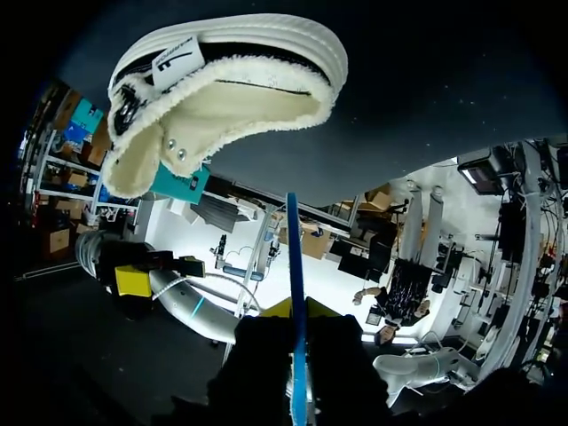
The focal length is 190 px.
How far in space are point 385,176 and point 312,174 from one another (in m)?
0.152

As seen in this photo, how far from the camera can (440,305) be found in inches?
127.55

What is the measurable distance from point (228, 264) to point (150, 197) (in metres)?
1.548

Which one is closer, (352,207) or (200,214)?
(352,207)

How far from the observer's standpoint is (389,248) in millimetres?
2175

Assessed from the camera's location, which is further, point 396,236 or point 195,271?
point 396,236

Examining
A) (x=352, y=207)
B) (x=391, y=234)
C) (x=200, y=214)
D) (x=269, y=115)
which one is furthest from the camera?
(x=200, y=214)

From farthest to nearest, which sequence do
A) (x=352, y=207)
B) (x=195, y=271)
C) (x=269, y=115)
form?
(x=352, y=207)
(x=195, y=271)
(x=269, y=115)

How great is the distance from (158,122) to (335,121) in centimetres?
17.7

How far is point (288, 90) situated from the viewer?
0.120 m

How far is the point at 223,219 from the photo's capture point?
3044 mm

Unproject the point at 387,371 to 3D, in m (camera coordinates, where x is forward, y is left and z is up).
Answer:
(0.336, -0.239, -0.381)

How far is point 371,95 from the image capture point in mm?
109

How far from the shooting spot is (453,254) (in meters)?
2.847

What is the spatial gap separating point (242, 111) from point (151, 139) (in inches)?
3.56

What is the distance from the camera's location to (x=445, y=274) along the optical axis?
279.2 cm

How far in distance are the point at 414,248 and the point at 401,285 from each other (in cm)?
36.2

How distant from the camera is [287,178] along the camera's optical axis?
1.473 feet

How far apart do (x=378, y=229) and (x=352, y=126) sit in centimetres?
237.5

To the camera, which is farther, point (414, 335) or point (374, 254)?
point (414, 335)

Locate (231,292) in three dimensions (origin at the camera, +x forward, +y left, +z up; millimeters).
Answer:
(3103, 1191, -1195)

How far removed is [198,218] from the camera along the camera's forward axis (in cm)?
310.4

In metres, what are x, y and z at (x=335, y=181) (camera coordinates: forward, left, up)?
(0.345, -0.074, 0.087)
